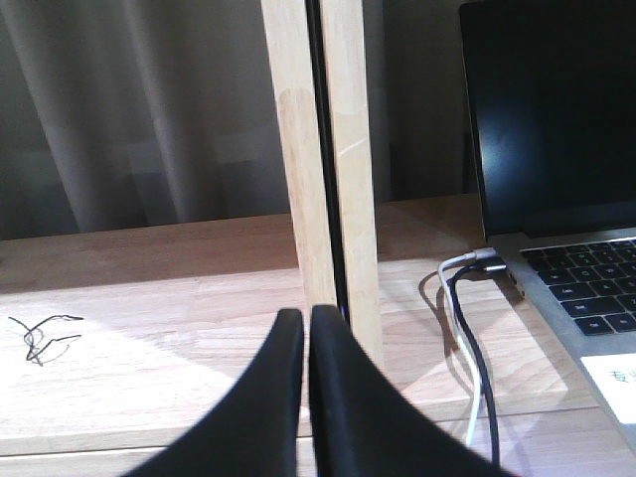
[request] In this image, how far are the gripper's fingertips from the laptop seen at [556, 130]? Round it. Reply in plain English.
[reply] 41 centimeters, roughly.
